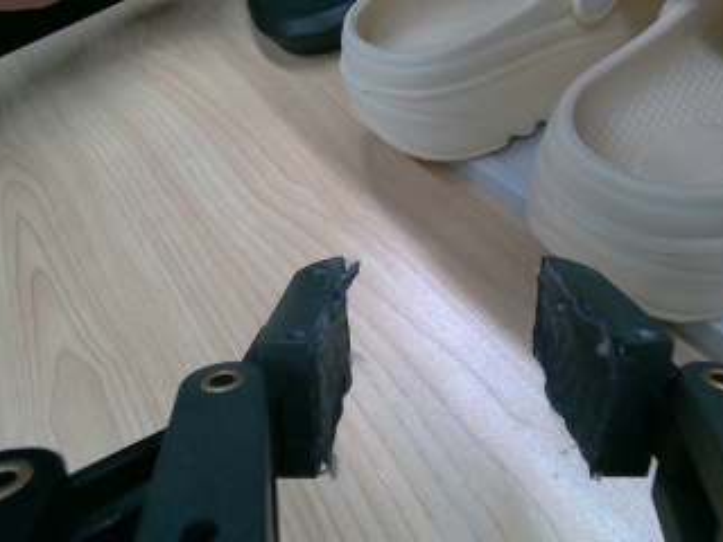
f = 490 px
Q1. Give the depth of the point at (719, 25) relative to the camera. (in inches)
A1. Seen from the camera, the point at (719, 25) lies at a depth of 6.8 in.

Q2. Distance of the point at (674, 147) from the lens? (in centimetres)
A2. From the lens, the point at (674, 147) is about 15.6 cm away.

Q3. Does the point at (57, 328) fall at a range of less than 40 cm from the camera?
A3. yes

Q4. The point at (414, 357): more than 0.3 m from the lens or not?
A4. no

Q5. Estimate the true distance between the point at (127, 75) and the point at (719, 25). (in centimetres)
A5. The 3D distance between the point at (127, 75) and the point at (719, 25) comes to 34.9 cm.

